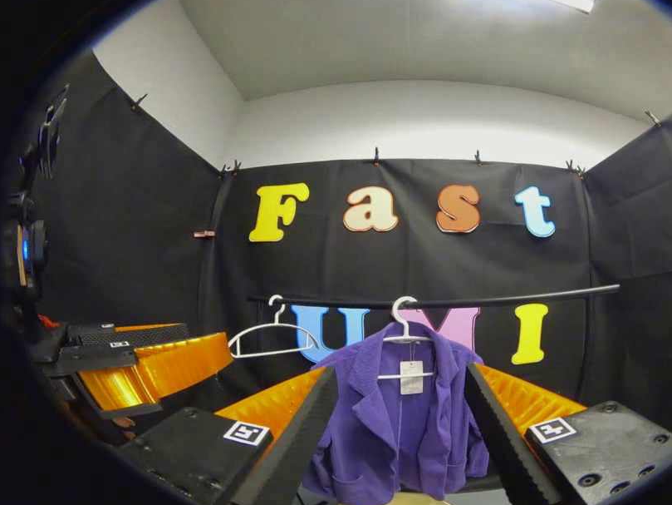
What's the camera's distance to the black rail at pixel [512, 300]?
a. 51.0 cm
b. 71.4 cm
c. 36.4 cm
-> c
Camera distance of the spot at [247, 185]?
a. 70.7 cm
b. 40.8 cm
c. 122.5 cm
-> c
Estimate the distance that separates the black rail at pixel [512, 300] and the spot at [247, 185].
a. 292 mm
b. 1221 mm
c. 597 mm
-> b
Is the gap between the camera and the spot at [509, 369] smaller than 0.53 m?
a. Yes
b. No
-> b
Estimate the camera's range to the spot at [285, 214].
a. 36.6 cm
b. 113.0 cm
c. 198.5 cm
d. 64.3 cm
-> b
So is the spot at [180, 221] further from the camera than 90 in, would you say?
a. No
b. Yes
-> a
